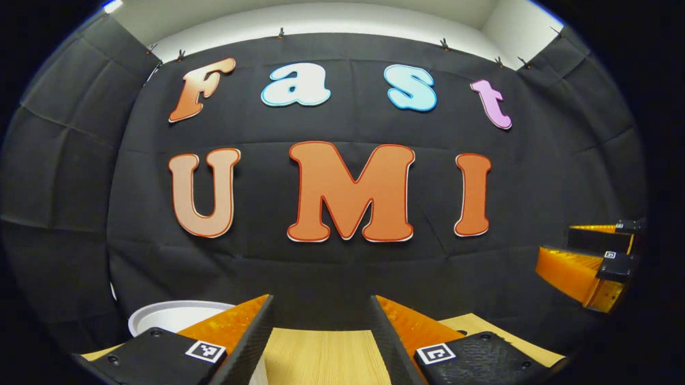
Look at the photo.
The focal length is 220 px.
Operator: Estimate how far from the lens the spot at [177, 135] is. In centimetres, please.
Robot: 39.2
Operator: depth of the spot at [156, 207]
In centimetres, please.
Robot: 37.5
Operator: Less than 30 cm from the camera: is that where the spot at [383, 126] is? Reply YES or NO.
Robot: NO.
Operator: What's the length of the vector from the spot at [421, 88] to the spot at [248, 139], in centimetres?
Robot: 40.4
Operator: Quick one: depth of the spot at [469, 125], in centimetres?
Robot: 44.4
Operator: Give me the range from the camera to the spot at [248, 139]. In centimetres, please.
Robot: 40.0
